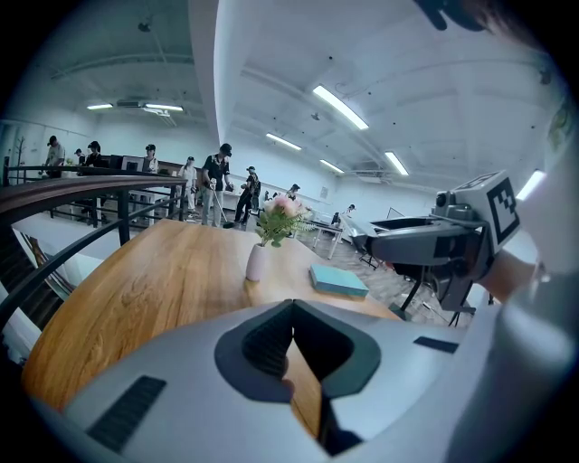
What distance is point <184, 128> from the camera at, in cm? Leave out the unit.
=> 343.3
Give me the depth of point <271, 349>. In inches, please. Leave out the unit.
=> 2.8
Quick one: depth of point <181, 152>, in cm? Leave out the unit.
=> 366.7
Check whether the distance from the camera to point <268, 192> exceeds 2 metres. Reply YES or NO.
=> YES
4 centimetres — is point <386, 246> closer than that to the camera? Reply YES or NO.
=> NO
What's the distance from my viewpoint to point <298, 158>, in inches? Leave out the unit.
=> 203.4
